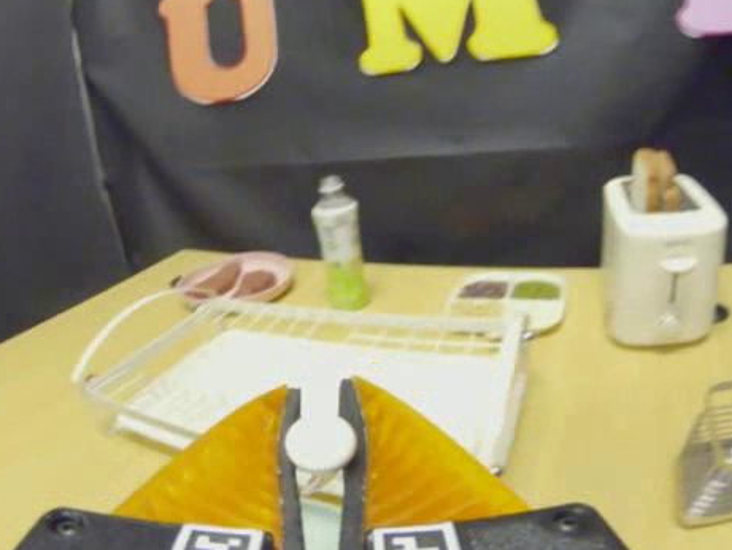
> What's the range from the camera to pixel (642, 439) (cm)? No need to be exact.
Close to 38 cm.
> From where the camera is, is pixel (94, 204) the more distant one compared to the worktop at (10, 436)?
Yep.
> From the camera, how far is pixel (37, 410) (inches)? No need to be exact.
Pixel (37, 410) sits about 20 in away.
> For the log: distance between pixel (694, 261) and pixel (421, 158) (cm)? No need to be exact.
roughly 51 cm
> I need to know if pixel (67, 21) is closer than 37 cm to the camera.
Nope.
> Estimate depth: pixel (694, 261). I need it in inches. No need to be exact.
Somewhere near 18 in.
